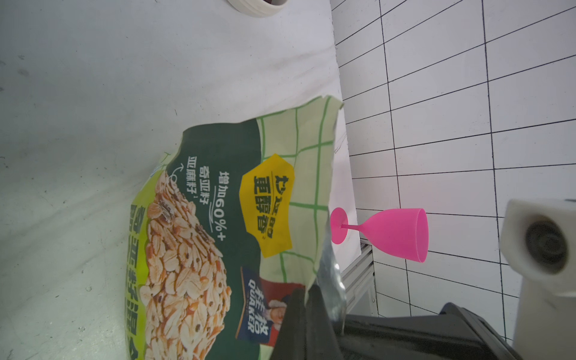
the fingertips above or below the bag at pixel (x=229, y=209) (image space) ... Below.
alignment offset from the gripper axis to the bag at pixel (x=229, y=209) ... 4 cm to the left; 2 cm up.
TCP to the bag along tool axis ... 3 cm.
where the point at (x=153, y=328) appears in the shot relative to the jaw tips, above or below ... Below.
